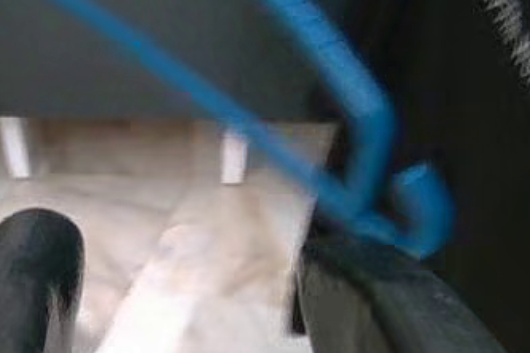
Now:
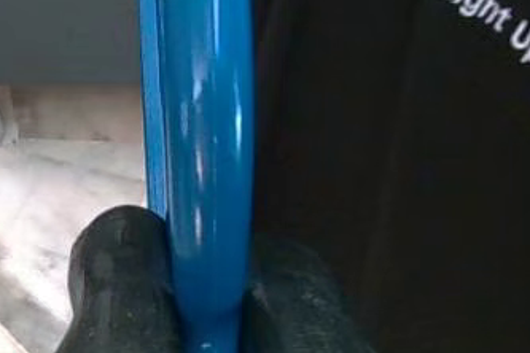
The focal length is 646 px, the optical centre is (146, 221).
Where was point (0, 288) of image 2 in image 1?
hidden
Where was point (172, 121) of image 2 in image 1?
moved
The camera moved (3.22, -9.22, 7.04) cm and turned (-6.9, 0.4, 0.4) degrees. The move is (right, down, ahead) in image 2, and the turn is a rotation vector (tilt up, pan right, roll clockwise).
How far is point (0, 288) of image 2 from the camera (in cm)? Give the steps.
Same point in image 1: hidden, so can't triangulate
Estimated depth ≈ 95.6 cm
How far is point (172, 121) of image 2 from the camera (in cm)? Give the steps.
Same point in image 1: it moved, so can't triangulate
Estimated depth ≈ 7.0 cm
